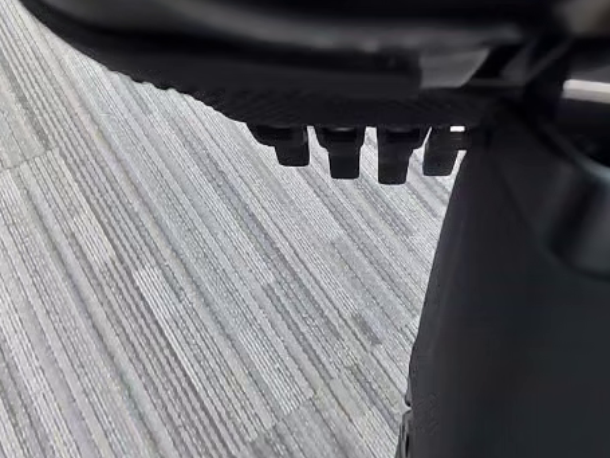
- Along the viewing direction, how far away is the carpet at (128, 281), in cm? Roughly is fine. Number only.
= 53
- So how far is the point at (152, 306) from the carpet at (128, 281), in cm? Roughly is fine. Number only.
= 5
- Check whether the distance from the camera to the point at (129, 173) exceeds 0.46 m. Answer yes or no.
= Yes.
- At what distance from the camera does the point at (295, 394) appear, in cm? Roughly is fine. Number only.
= 47
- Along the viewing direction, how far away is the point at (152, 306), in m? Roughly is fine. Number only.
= 0.52
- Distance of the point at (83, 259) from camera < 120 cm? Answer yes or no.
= Yes.
